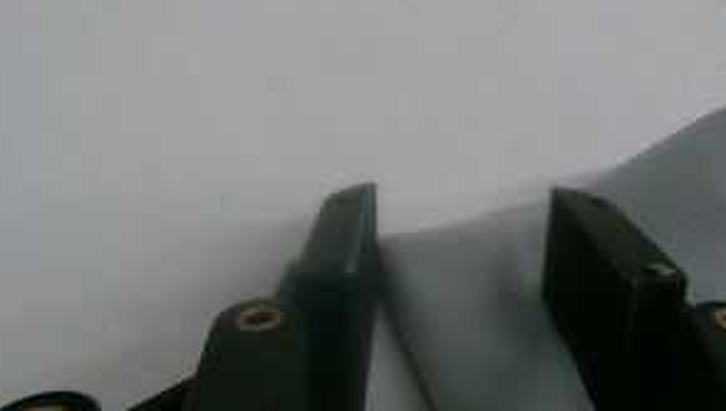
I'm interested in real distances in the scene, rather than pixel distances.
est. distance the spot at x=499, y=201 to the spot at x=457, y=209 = 1.4 cm
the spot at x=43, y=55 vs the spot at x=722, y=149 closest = the spot at x=722, y=149
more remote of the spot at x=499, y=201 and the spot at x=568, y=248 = the spot at x=499, y=201
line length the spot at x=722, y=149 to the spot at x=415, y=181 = 6.6 cm
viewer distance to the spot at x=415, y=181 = 13.0 cm
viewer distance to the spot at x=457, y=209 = 12.9 cm
